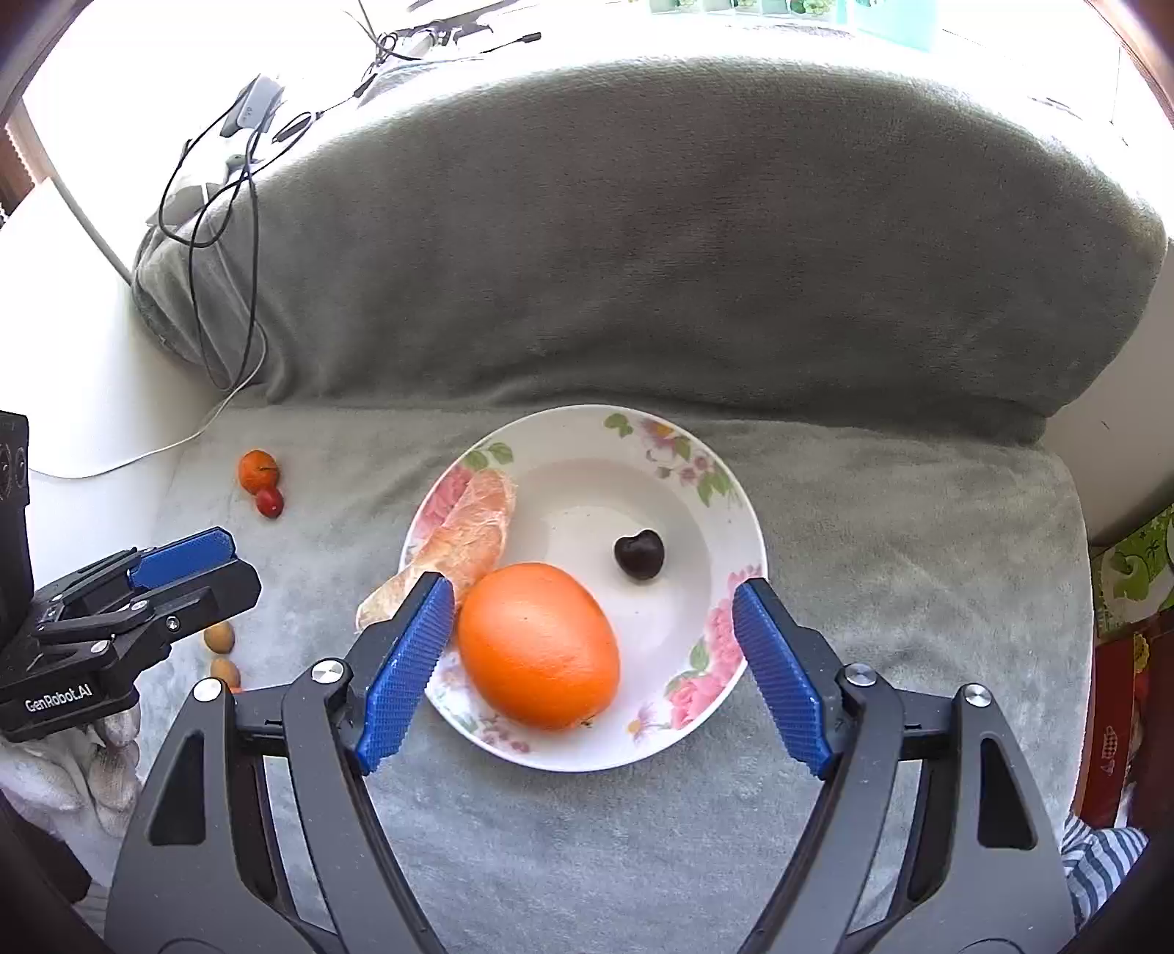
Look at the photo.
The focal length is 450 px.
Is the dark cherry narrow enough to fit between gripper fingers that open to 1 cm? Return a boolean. False
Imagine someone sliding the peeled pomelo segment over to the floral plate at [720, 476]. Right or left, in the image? right
